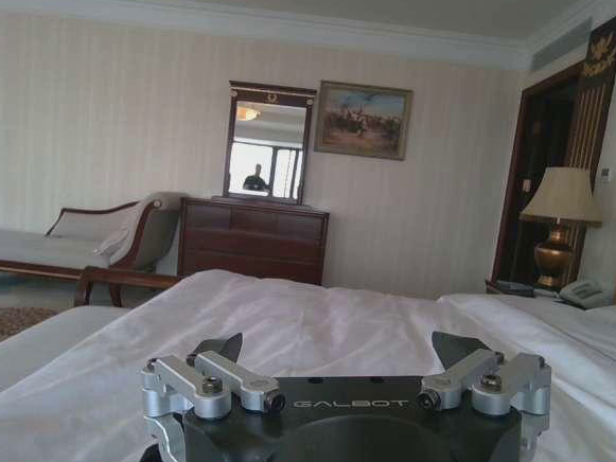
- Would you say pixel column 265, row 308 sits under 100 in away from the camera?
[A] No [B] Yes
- [B]
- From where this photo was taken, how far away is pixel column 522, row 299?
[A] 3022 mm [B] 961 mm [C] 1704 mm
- [C]
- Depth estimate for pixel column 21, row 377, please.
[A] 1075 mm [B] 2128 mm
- [A]
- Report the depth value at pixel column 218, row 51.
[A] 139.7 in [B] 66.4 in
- [A]
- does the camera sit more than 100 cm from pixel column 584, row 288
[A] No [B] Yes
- [B]
